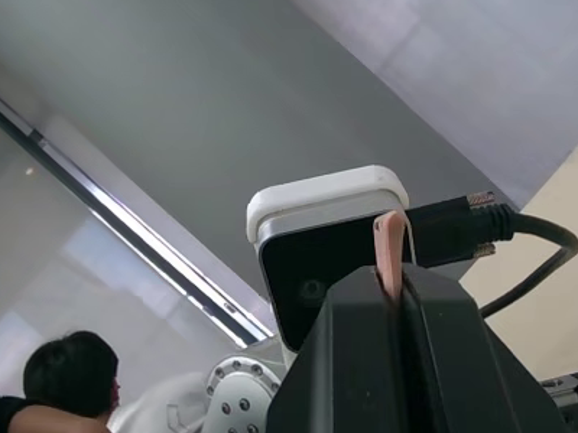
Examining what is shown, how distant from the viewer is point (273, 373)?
0.25 metres

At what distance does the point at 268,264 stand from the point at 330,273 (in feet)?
0.06

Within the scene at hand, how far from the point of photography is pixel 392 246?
0.288 feet

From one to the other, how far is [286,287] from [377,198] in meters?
0.04

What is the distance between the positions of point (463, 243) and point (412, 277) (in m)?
0.09

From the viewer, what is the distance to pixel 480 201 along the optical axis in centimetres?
17.0

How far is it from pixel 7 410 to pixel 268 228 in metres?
0.91

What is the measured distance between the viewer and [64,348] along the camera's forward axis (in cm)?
100.6

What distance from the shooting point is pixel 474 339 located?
0.219ft

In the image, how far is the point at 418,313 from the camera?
7.2 cm

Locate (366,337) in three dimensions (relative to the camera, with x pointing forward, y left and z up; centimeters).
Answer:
(6.8, -0.9, -1.5)

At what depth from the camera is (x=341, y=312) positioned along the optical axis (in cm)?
7.3

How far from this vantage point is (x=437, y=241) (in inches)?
6.56

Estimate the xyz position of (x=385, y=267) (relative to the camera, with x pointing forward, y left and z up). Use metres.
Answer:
(0.085, -0.015, -0.008)

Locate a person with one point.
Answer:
(68, 420)
